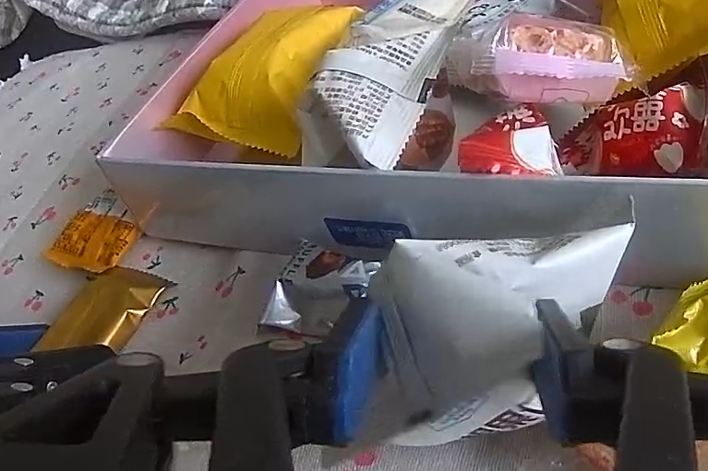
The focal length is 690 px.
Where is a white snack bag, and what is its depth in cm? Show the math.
Pixel: (465, 338)
Endpoints: (499, 240), (512, 407)
Apparent size = √((512 - 499)² + (407 - 240)²) = 168 px
Real size ≈ 3.3 cm
Distance from the camera = focal length × real size / apparent size = 690 × 3.3 / 168 = 13.6 cm
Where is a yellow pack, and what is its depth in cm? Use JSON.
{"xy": [250, 89], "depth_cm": 27.9}
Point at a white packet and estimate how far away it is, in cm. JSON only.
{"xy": [363, 101], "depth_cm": 22.7}
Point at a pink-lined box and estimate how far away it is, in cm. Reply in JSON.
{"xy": [696, 227], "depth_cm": 18.4}
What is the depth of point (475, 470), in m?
0.170
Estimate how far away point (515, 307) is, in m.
0.125
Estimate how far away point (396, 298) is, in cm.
13.2
